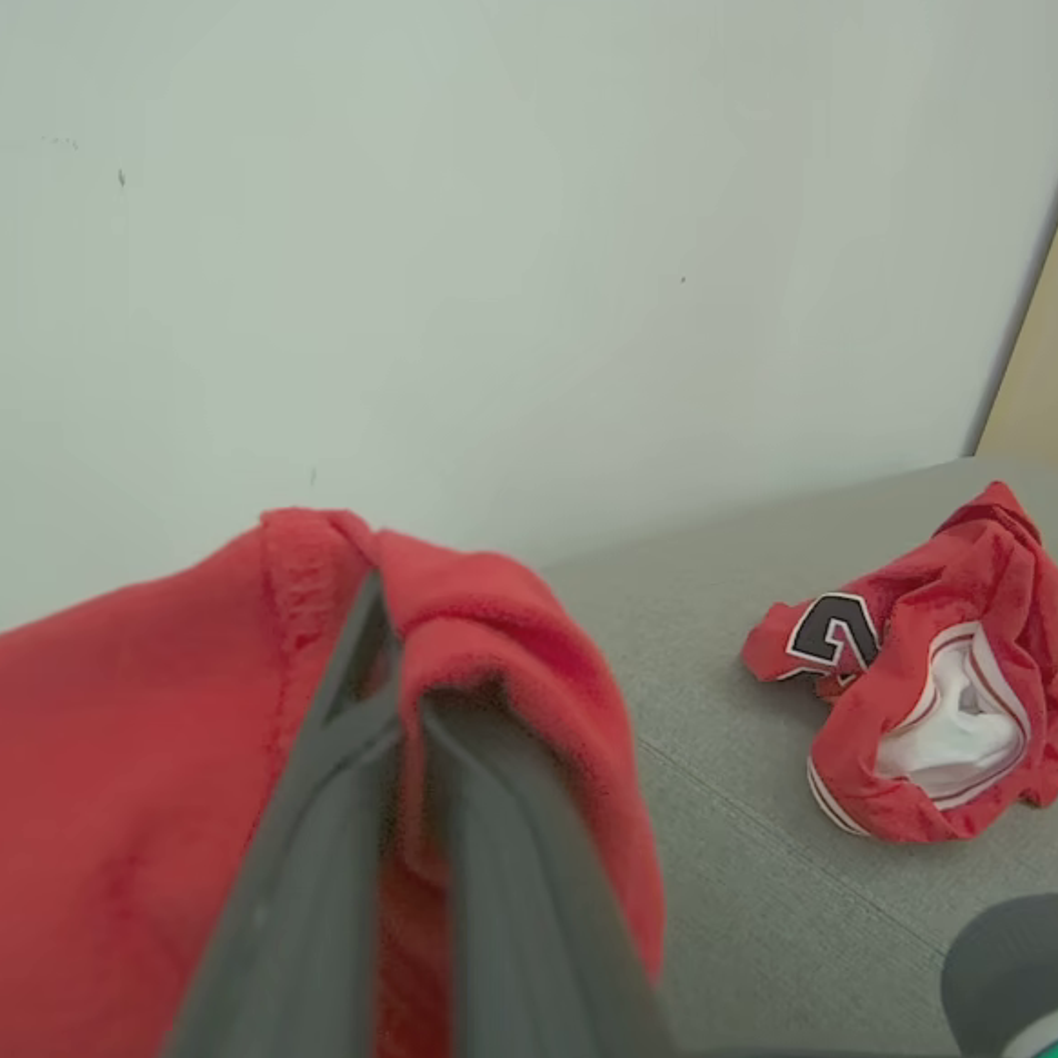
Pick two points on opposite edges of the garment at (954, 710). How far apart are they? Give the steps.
Real span ≈ 13.6 cm
Edge pixels: (878, 572), (1007, 805)
Apparent span = √((1007 - 878)² + (805 - 572)²) = 266 px
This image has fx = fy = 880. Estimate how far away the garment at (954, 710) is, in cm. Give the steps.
Distance from the camera = focal length × real span / apparent span = 880 × 13.6 / 266 = 45.0 cm
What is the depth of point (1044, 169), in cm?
119.4
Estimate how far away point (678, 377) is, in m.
0.896
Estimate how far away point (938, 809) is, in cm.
43.1
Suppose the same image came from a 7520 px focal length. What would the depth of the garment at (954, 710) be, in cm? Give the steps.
Distance from the camera = focal length × real span / apparent span = 7520 × 13.6 / 266 = 384.5 cm
